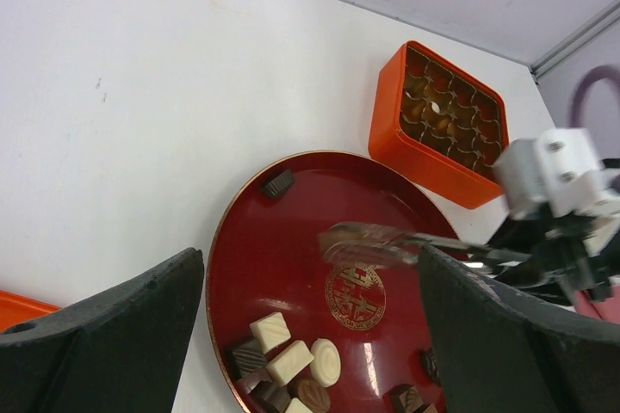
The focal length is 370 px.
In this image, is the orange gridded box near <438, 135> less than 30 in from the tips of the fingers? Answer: Yes.
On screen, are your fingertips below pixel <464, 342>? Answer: No.
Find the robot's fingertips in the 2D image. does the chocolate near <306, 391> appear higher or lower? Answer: Lower.
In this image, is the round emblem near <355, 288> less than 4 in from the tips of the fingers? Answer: No.
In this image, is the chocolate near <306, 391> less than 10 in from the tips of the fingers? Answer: Yes.
